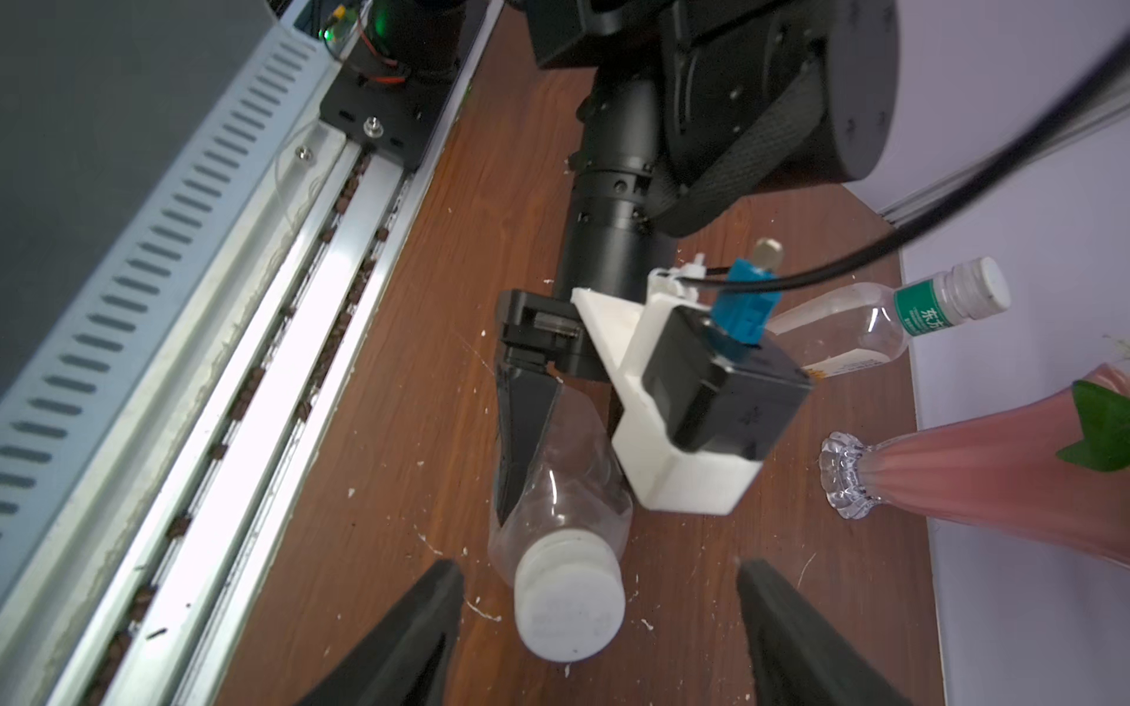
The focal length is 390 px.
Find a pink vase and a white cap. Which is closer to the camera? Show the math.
Pink vase: at (979, 472), depth ≈ 32.8 cm
White cap: at (567, 579), depth ≈ 14.1 cm
Comparison: 14.1 < 32.8
Closer: white cap
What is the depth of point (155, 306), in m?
0.229
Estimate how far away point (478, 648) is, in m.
0.264
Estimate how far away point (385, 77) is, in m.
0.311
